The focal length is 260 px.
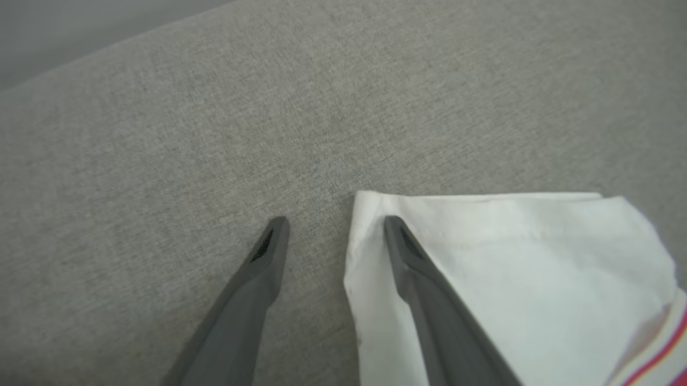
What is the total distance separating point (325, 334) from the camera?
0.303 ft

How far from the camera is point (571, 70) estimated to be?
0.14 m

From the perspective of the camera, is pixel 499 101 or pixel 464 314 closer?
pixel 464 314

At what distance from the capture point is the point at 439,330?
64mm

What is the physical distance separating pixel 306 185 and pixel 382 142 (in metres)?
0.04

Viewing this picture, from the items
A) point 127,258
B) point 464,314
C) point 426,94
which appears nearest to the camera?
point 464,314

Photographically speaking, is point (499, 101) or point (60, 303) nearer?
point (60, 303)

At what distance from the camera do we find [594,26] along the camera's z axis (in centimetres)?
15.2

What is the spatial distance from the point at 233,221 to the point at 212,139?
1.26 inches

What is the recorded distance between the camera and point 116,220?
3.39 inches

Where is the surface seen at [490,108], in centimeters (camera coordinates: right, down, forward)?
(6.8, -4.4, 12.0)

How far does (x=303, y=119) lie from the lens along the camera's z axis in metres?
0.10

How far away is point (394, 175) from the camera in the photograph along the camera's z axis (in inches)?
4.09

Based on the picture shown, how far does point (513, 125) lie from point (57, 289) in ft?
0.61

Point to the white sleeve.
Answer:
(510, 258)

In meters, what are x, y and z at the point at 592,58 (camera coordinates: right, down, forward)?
(0.143, -0.084, 0.145)

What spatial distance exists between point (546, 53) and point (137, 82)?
0.19m

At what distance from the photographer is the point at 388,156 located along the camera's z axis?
0.343 ft
